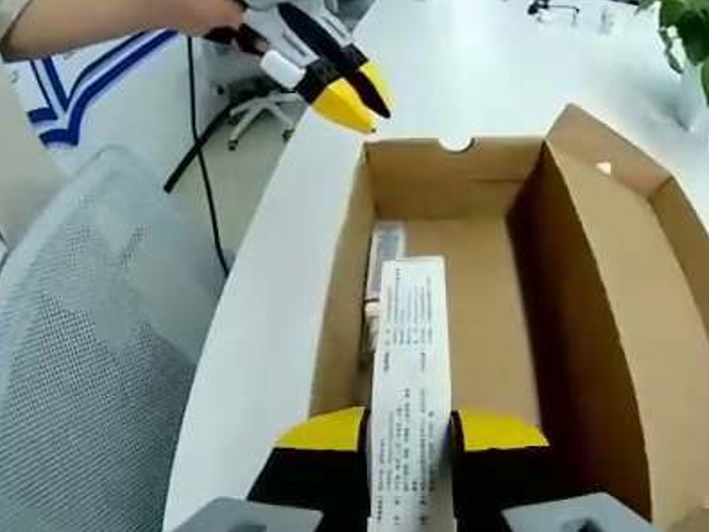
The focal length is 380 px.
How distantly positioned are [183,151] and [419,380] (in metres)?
2.114

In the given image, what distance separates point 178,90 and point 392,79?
5.441ft

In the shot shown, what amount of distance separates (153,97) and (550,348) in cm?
195.1

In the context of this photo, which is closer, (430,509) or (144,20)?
(430,509)

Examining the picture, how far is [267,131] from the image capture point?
2050mm

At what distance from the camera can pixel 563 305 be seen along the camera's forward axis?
0.763 feet

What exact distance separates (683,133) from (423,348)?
0.584 m

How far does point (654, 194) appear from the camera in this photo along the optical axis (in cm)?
28.5

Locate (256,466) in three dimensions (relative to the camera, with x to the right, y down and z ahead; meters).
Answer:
(-0.074, 0.142, 0.236)

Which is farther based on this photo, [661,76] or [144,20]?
[661,76]

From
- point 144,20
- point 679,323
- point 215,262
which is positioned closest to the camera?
point 679,323

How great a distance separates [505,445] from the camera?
8.3 cm

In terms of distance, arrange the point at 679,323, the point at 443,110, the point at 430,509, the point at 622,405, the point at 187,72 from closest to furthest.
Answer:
the point at 430,509 → the point at 622,405 → the point at 679,323 → the point at 443,110 → the point at 187,72

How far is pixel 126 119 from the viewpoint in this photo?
1.395 meters

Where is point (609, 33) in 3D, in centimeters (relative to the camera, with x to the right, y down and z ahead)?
(66.6, -63.3, 69.7)

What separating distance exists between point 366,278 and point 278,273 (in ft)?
0.323

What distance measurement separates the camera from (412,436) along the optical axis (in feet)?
0.360

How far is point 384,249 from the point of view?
29.9 centimetres

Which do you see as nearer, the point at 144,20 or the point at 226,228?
the point at 144,20

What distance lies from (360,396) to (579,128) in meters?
0.274

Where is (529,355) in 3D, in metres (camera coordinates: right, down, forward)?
(0.125, 0.067, 0.249)

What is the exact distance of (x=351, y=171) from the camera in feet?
1.385

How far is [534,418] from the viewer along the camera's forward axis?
0.722 feet
